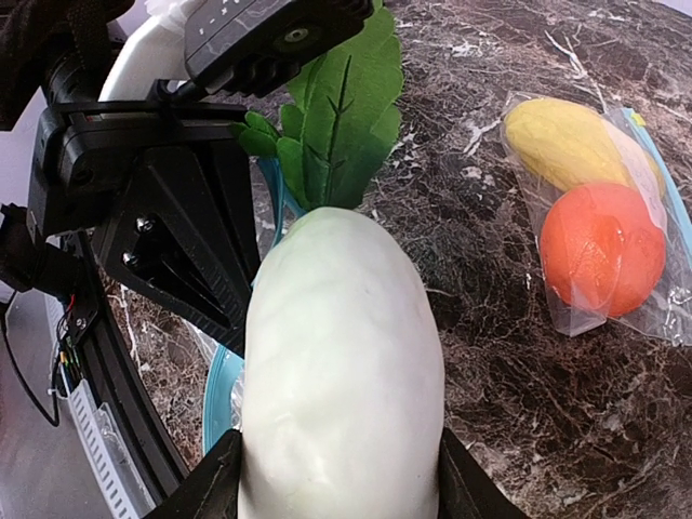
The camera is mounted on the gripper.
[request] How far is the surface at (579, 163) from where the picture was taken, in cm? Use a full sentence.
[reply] In camera coordinates, the surface at (579, 163) has a depth of 18.3cm.
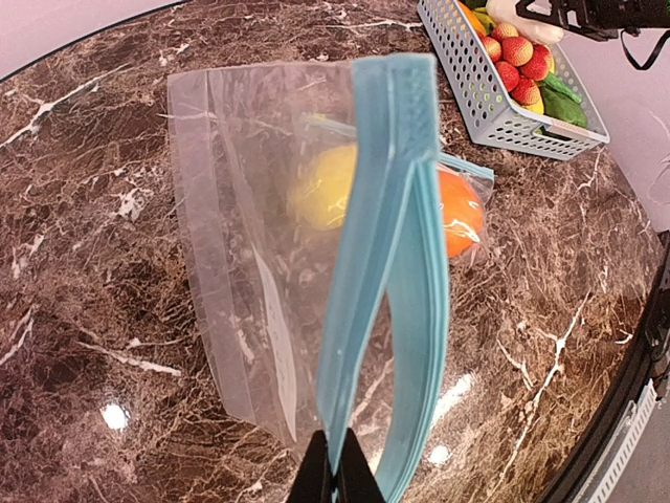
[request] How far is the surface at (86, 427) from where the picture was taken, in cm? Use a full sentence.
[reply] In camera coordinates, the surface at (86, 427) has a depth of 20.3cm.
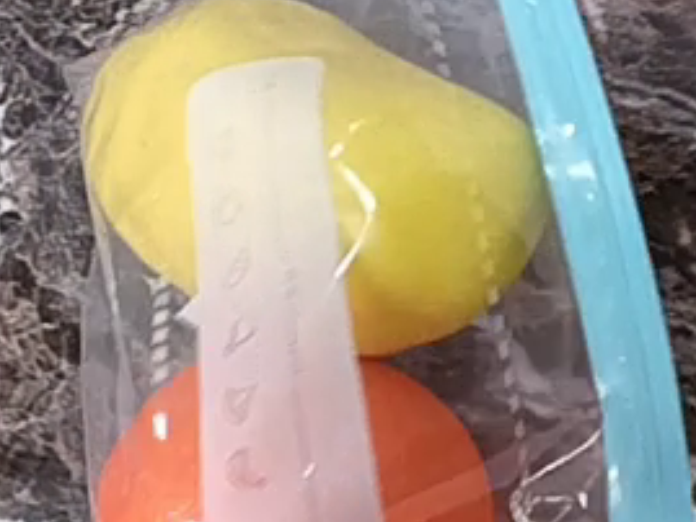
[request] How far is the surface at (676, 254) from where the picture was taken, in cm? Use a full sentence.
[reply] In camera coordinates, the surface at (676, 254) has a depth of 19.0cm.
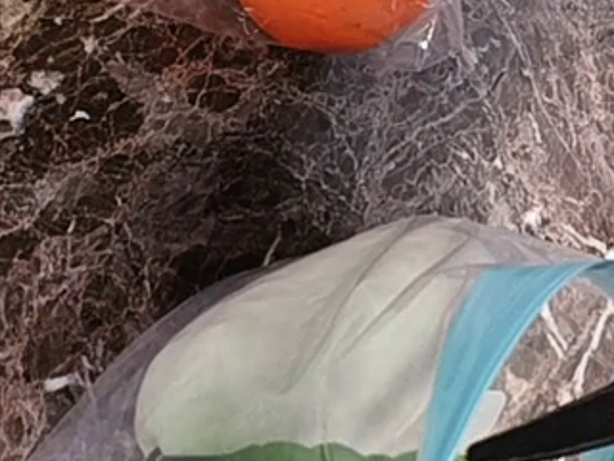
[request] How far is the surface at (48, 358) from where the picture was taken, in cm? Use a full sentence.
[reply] In camera coordinates, the surface at (48, 358) has a depth of 17.9cm.
